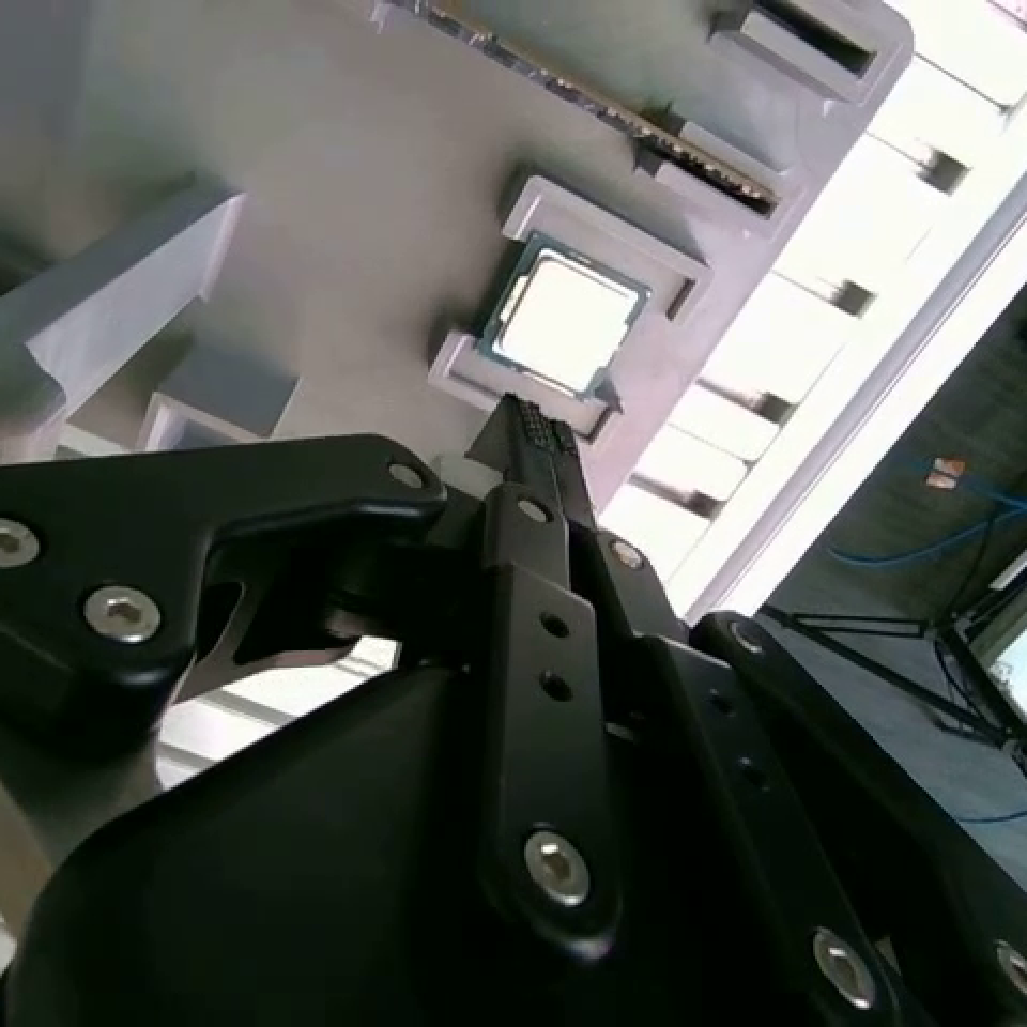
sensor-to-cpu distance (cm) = 23
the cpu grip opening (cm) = 4
